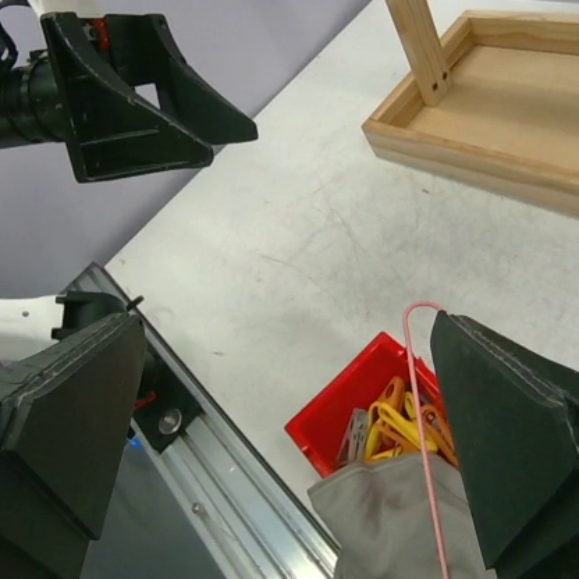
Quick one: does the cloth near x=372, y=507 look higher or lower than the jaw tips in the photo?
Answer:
lower
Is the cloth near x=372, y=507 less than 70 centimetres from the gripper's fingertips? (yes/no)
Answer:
yes
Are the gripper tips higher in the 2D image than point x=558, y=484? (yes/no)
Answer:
yes
